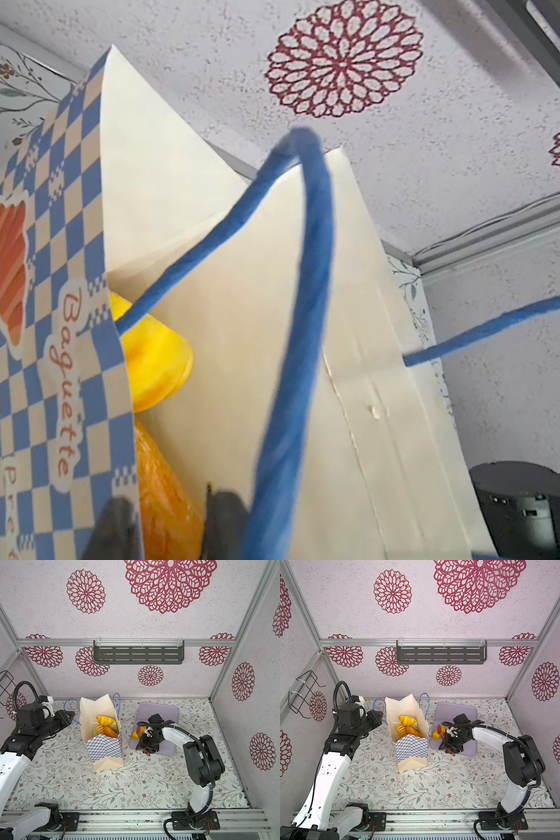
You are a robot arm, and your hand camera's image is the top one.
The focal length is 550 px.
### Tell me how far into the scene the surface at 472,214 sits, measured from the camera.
It's 93.6 cm away.

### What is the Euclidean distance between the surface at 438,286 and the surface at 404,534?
Approximately 81.1 cm.

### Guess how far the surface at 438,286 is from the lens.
About 103.0 cm.

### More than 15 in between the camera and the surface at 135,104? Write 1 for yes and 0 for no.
0

